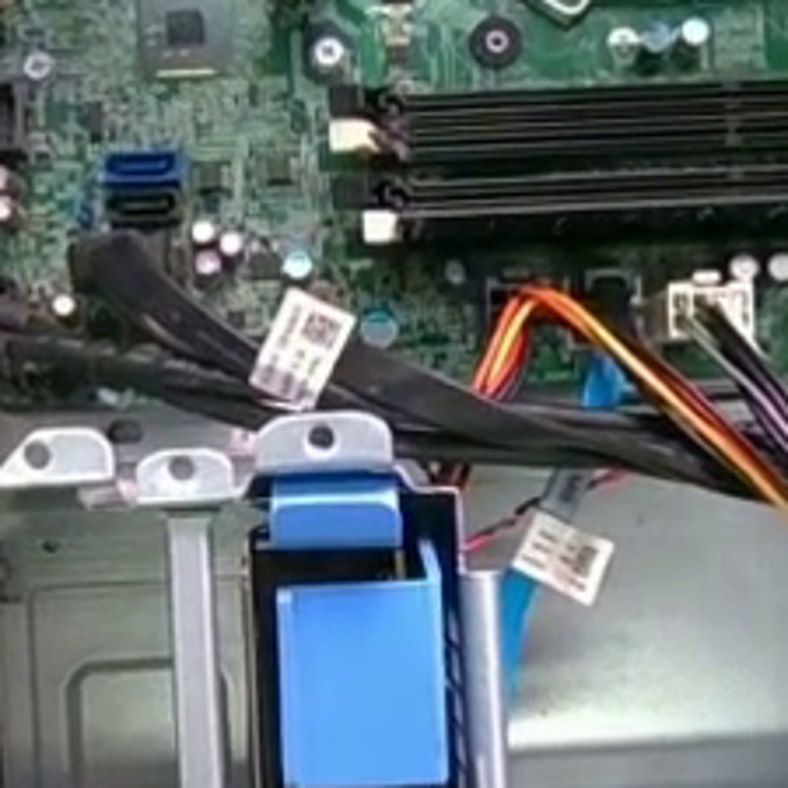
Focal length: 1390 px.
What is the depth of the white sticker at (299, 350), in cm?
25.5
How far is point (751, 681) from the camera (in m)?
0.334
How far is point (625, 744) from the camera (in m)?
0.333
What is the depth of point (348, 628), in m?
0.175
